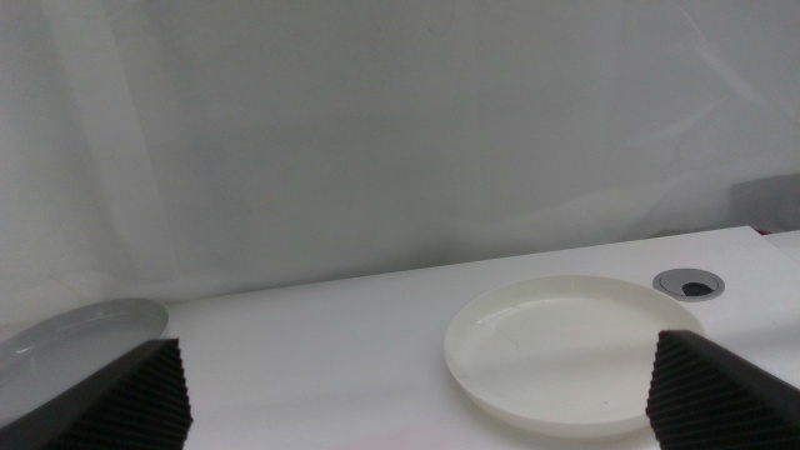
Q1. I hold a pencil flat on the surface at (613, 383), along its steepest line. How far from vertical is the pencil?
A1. 89°

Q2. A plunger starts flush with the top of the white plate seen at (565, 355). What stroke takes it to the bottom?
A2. 0.6 in

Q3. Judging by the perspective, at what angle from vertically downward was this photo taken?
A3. 69°

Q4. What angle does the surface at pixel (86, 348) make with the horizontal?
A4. 2°

